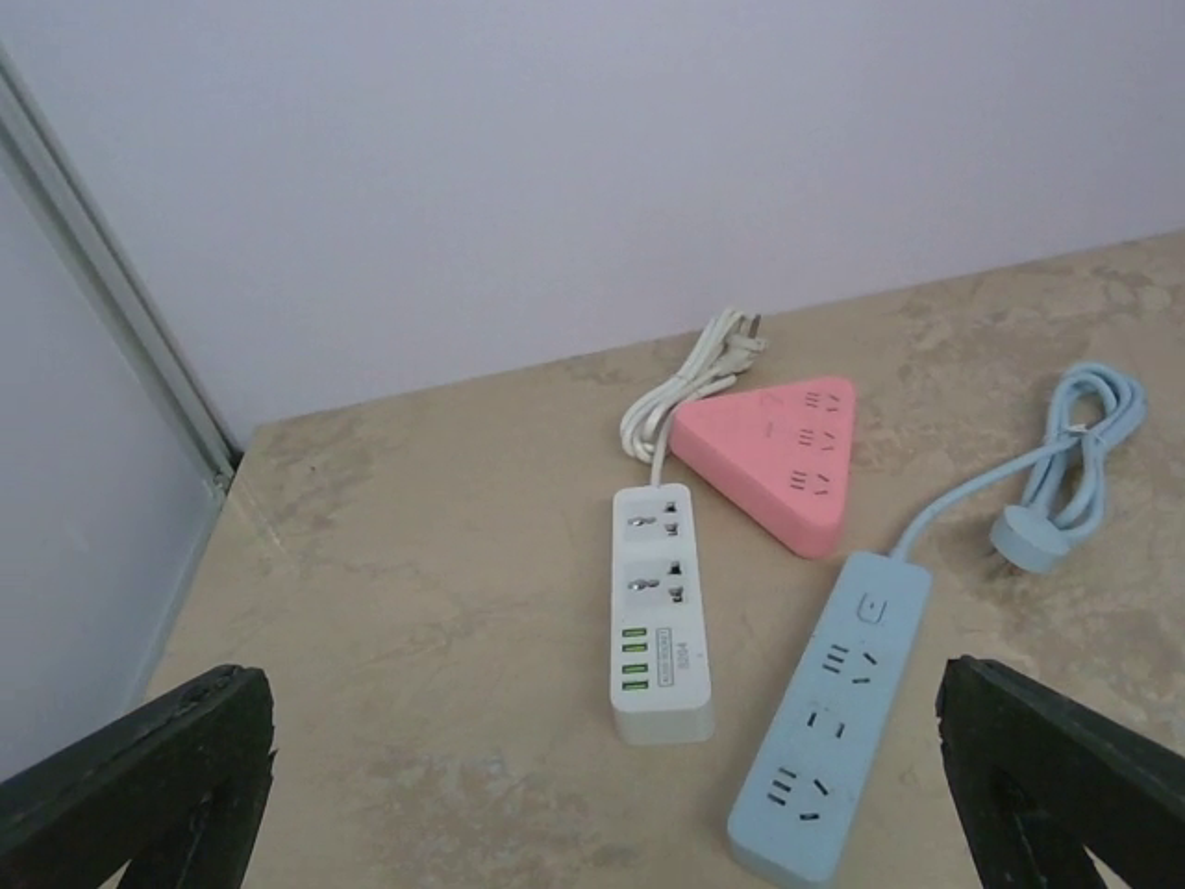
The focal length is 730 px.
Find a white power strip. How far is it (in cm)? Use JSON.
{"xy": [660, 684], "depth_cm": 34.8}
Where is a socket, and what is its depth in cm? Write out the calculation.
Location: (791, 813)
Edges: (781, 703), (879, 736)
Size in pixels = sqrt((879 - 781)^2 + (736 - 703)^2) = 103 px
Real size: about 4.3 cm
Depth = focal length * real size / size in pixels = 730 * 4.3 / 103 = 30.5 cm
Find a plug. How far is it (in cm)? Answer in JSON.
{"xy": [1026, 538], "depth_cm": 37.0}
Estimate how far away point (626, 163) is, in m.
0.56
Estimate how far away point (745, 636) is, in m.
0.40
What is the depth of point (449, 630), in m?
0.43
